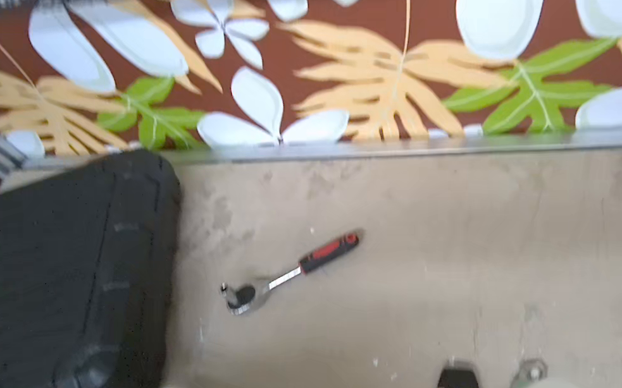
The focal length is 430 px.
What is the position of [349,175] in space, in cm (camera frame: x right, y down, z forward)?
(5.2, -2.1, 52.6)

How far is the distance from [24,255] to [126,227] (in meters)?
0.111

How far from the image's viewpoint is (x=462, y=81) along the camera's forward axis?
0.456m

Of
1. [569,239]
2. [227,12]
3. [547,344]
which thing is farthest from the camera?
[227,12]

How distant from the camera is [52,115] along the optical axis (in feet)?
2.325

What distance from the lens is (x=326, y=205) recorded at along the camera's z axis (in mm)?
512

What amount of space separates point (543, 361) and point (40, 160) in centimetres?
79.8

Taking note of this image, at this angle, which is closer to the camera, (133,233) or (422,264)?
(422,264)

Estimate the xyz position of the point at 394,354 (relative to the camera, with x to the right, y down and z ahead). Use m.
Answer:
(0.080, 0.141, 0.386)

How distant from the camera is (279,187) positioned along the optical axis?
55.5 centimetres

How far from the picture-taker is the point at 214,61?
540 mm

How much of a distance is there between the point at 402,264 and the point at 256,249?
17.4cm

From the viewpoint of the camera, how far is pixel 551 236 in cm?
38.5

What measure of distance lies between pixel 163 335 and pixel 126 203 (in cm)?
14.1

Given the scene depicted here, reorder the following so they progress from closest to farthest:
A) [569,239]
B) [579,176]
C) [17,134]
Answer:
[569,239], [579,176], [17,134]

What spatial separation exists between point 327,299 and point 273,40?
0.267 m

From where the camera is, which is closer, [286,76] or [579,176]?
[579,176]

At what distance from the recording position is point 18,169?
0.807 m

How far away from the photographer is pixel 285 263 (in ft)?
1.604

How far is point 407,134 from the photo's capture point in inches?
21.56

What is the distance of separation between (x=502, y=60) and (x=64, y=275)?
1.602ft

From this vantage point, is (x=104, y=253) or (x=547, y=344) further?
(x=104, y=253)

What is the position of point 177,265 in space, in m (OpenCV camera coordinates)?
(-0.149, 0.080, 0.545)
